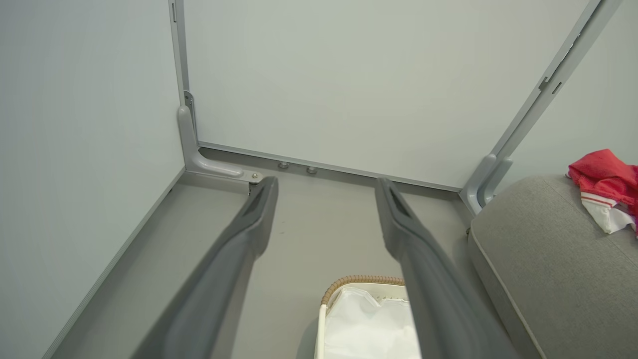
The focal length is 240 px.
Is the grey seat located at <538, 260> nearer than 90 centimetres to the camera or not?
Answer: Yes.
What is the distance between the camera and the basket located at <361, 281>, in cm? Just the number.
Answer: 46.7
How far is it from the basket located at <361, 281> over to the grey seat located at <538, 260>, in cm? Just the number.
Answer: 38.3
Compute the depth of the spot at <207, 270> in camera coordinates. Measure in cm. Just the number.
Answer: 6.8
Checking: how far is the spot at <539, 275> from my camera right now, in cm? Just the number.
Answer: 48.1
